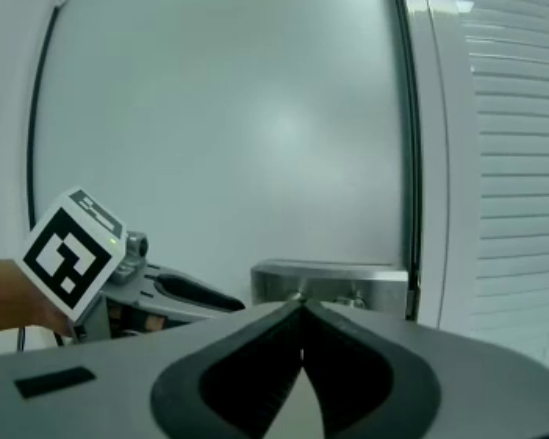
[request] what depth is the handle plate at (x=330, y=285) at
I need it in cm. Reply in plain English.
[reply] Looking through the camera, the handle plate at (x=330, y=285) is about 24.9 cm away.
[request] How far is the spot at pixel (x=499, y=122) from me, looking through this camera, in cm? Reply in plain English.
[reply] The range from the camera to the spot at pixel (x=499, y=122) is 15.9 cm.
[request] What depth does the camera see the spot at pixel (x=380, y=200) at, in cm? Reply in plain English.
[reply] The range from the camera to the spot at pixel (x=380, y=200) is 23.1 cm.
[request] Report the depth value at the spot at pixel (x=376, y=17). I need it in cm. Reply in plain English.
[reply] Along the camera's viewing axis, the spot at pixel (x=376, y=17) is 19.3 cm out.
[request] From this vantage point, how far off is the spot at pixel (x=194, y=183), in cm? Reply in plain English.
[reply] From the lens, the spot at pixel (x=194, y=183) is about 31.1 cm away.
